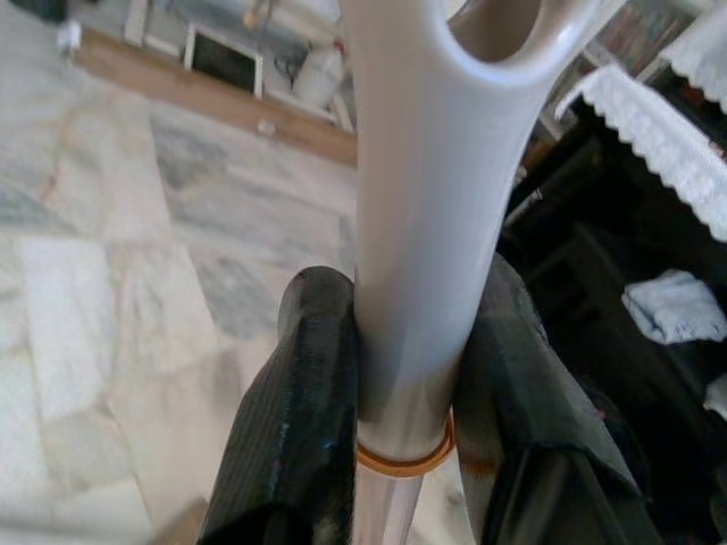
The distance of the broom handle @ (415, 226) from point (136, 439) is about 32.1 inches.
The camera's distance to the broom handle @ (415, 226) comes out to 2.4 inches.
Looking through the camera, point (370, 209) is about 2.5 inches away.
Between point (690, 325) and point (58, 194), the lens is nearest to point (58, 194).
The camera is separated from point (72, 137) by 38.8 inches.
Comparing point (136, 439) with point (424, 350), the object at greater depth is point (136, 439).
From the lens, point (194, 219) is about 41.2 inches away.
